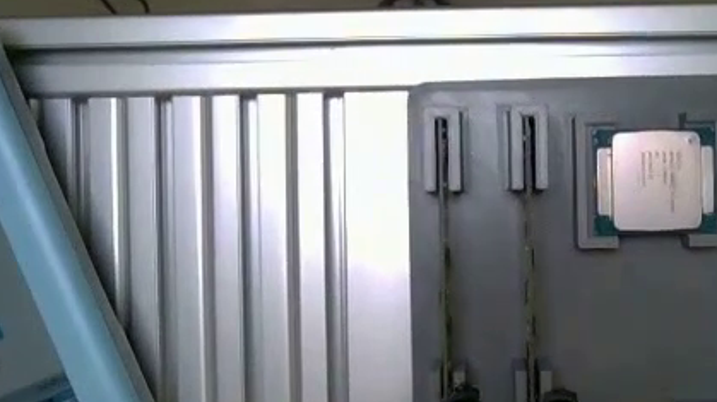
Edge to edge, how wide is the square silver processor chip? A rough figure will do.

About 4 cm.

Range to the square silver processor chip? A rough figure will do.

About 28 cm.

